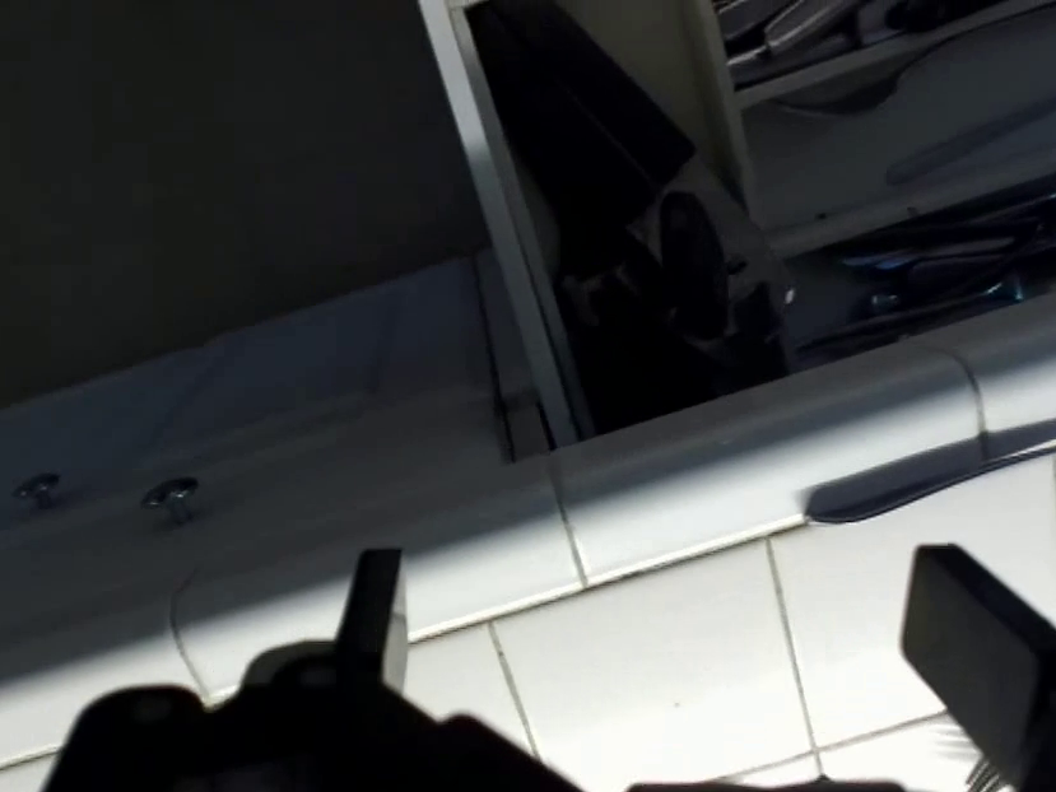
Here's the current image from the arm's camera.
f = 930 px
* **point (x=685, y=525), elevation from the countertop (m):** 0.000
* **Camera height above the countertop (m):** 0.322
